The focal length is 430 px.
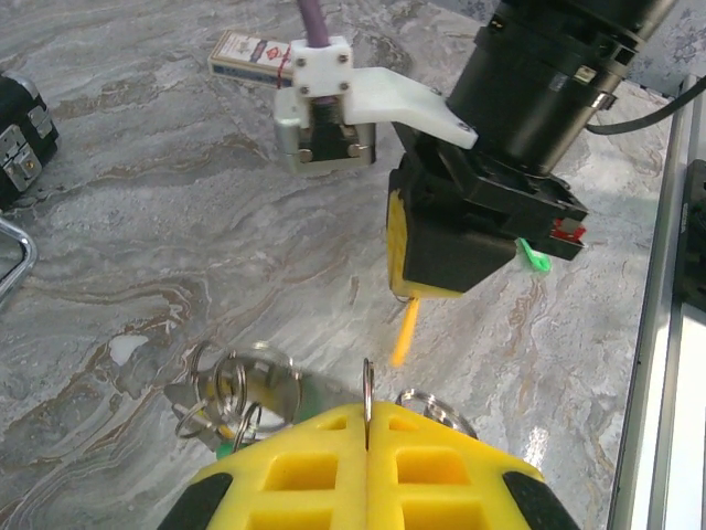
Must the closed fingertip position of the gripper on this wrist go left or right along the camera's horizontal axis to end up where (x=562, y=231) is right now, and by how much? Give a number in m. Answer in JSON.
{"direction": "right", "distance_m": 0.083}

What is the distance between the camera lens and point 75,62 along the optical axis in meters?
0.410

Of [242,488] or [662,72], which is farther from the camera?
[662,72]

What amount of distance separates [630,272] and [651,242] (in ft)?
0.164

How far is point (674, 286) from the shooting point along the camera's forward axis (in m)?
0.353

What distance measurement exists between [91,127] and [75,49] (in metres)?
0.125

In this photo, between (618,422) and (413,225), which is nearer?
(413,225)

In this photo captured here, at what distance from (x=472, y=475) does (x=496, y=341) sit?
249 millimetres

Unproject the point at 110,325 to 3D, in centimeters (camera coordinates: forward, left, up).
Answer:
(26.7, 15.4, -3.7)

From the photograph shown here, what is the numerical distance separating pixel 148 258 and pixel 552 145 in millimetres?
259

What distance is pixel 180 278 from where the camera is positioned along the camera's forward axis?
29.2cm

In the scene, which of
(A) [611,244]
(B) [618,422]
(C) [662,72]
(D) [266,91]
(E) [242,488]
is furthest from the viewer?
(C) [662,72]

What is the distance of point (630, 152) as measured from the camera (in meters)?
0.454

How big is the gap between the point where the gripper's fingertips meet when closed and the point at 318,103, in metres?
0.112

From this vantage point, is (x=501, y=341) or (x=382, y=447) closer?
(x=382, y=447)

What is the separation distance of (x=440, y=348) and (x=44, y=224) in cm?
28.9

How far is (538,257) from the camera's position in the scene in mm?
339

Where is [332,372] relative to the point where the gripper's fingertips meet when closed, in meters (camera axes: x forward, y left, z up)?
(0.177, 0.017, -0.031)

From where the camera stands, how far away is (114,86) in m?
0.397

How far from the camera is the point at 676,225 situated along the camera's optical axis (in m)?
0.398

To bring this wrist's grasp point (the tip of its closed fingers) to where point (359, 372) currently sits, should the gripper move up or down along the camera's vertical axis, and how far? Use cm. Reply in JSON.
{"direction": "down", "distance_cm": 3.2}

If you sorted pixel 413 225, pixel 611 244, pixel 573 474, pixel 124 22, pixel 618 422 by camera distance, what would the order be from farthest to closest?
pixel 124 22, pixel 611 244, pixel 618 422, pixel 573 474, pixel 413 225

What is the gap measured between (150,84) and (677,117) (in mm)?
588

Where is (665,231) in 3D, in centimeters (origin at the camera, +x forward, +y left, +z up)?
(39.0, -28.0, 3.1)

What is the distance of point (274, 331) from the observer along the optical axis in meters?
0.280

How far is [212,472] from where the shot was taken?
2.57 inches

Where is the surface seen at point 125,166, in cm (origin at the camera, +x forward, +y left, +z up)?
(34.3, 18.6, 8.0)
